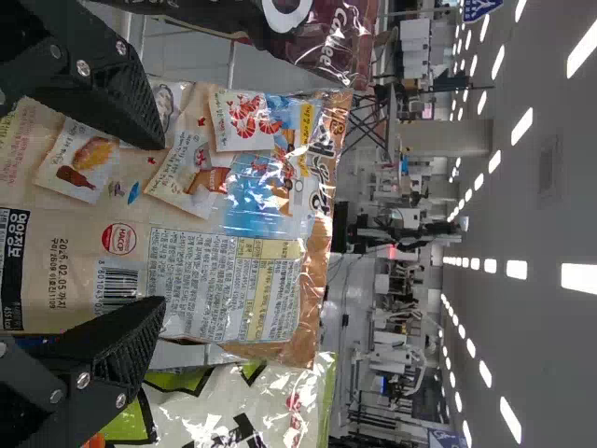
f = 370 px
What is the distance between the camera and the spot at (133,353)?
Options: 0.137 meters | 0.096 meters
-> 0.137 meters
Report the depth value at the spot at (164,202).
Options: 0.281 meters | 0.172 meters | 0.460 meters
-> 0.172 meters
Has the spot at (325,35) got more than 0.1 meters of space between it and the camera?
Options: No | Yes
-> Yes
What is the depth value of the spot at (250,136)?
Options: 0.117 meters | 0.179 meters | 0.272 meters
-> 0.179 meters
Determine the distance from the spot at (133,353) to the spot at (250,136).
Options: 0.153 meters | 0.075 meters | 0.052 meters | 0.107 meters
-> 0.107 meters
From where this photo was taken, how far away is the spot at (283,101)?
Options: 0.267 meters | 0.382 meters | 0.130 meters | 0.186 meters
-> 0.186 meters
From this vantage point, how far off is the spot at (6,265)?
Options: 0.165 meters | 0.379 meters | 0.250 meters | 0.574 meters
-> 0.165 meters
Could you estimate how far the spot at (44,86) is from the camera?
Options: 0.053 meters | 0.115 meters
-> 0.115 meters
